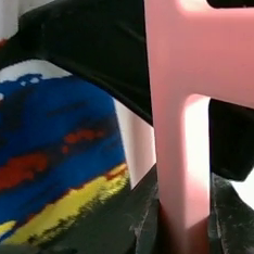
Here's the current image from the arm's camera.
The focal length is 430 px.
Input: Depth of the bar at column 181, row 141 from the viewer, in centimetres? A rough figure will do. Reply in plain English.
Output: Maybe 9 centimeters.
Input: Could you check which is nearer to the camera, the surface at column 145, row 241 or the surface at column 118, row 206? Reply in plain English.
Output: The surface at column 145, row 241 is nearer.
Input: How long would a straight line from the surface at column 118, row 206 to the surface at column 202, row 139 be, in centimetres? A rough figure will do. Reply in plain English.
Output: ~3 centimeters
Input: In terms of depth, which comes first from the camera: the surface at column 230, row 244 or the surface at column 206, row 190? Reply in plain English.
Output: The surface at column 230, row 244, I think.
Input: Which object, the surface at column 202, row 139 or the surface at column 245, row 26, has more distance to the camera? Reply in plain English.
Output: The more distant is the surface at column 202, row 139.
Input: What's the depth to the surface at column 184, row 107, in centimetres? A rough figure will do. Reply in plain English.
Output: Approximately 9 centimeters.
